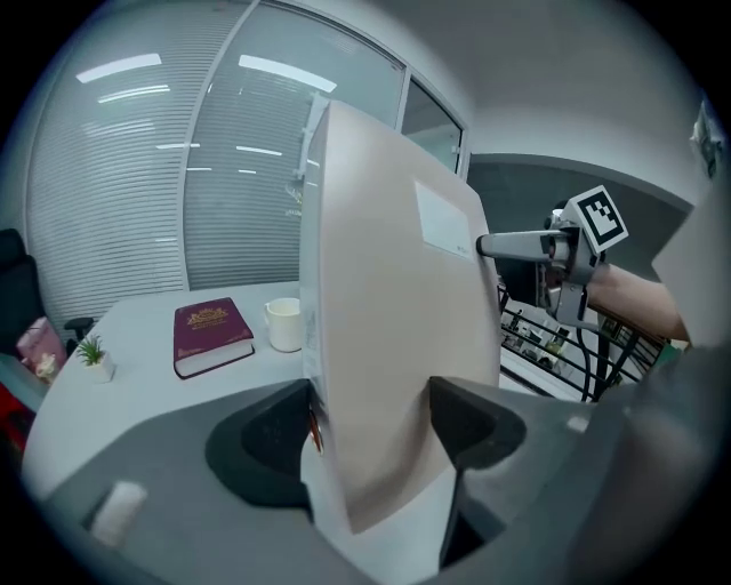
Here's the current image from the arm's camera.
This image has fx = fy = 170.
### Please tell me the depth of the white cup at (283, 322) as seen from the camera.
A) 30.2 centimeters
B) 18.4 centimeters
A

### Say which is nearer to the lens: the spot at pixel (225, 231) or the spot at pixel (251, 335).
A) the spot at pixel (251, 335)
B) the spot at pixel (225, 231)
A

### From this vantage point, how far off is the spot at pixel (468, 162)?
A) 262.0 centimeters
B) 42.7 centimeters
C) 78.2 centimeters
D) 143.1 centimeters
D

### 4 centimeters — is the spot at pixel (430, 243) closer than that to the camera?
A) Yes
B) No
B

### Depth comparison between the spot at pixel (519, 237) and the spot at pixel (232, 363): which is farther?
A) the spot at pixel (519, 237)
B) the spot at pixel (232, 363)
B

### How far from the camera would you say the spot at pixel (501, 174) is?
A) 81.3 centimeters
B) 283.5 centimeters
C) 151.8 centimeters
C

### Estimate the true distance between the spot at pixel (501, 174) and the white cup at (283, 322).
A) 559.0 centimeters
B) 1188.8 centimeters
C) 262.8 centimeters
D) 123.6 centimeters
C

